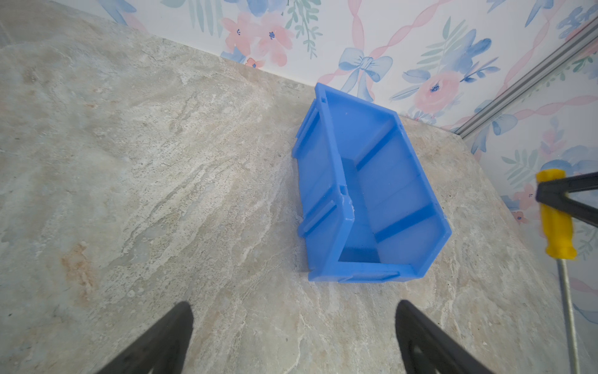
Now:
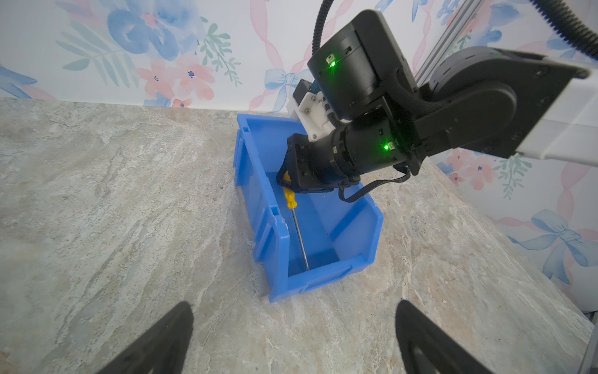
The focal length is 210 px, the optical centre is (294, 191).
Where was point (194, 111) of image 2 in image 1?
[265, 74]
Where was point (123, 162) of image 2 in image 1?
[196, 106]
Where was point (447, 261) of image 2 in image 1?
[494, 303]
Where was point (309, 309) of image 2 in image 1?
[344, 301]
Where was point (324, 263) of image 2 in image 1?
[369, 261]
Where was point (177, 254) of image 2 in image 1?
[231, 206]
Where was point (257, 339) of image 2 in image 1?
[291, 311]
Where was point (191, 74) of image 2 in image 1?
[271, 35]
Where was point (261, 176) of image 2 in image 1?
[333, 151]
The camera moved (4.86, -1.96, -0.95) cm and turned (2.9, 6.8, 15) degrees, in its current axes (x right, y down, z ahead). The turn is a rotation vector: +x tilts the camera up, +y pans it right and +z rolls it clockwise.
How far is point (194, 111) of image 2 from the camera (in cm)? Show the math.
Match in image 1: (265, 74)
Lens distortion: small, but non-square pixels can throw off triangulation
Estimated depth ≈ 47.3 cm
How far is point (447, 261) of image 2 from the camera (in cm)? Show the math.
Match in image 1: (494, 303)
Lens distortion: small, but non-square pixels can throw off triangulation
Estimated depth ≈ 44.1 cm
